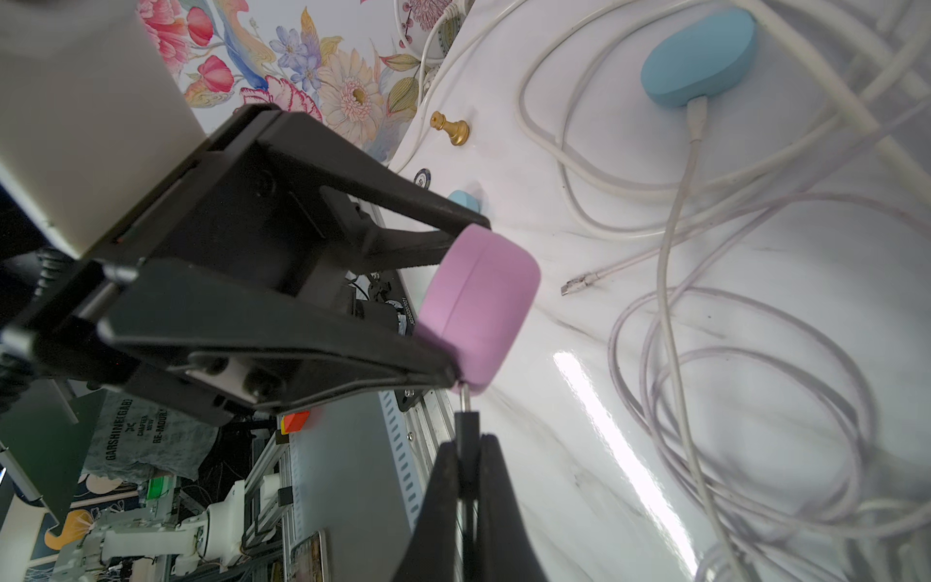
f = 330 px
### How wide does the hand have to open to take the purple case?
I'd put it at 1.1in.

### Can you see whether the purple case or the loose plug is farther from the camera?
Probably the loose plug.

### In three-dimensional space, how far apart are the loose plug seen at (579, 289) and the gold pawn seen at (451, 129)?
Just about 9.7in.

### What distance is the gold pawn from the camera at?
The camera is 15.6in from the gold pawn.

